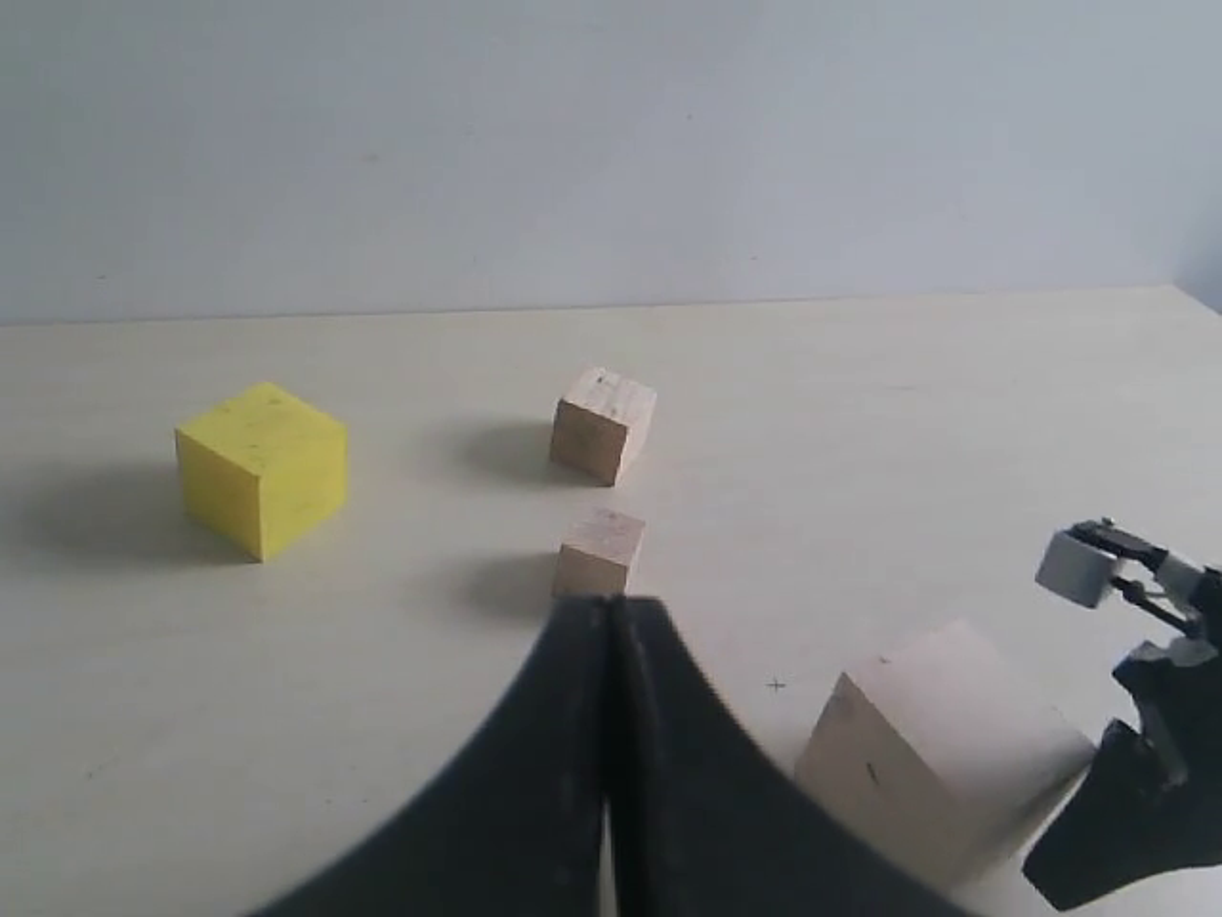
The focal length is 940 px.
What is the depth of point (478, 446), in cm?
60.7
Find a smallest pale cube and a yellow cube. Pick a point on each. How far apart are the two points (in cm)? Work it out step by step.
Smallest pale cube: at (600, 549), depth ≈ 49.4 cm
Yellow cube: at (264, 457), depth ≈ 47.5 cm
Offset in the image plane ≈ 17.6 cm
Depth offset = 49.4 - 47.5 = 1.9 cm
Total distance = √(offset in the image plane² + depth offset²) = √(17.6² + 1.9²) = 17.7 cm
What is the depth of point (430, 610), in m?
0.492
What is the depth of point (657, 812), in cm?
7.2
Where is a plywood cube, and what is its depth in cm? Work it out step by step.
Position in the image: (600, 428)
Edge pixels: (581, 468), (621, 377)
Span in pixels = √((621 - 581)² + (468 - 377)²) = 99 px
Physical span ≈ 6.4 cm
Depth = focal length · physical span / span in pixels = 940 · 6.4 / 99 = 60.8 cm
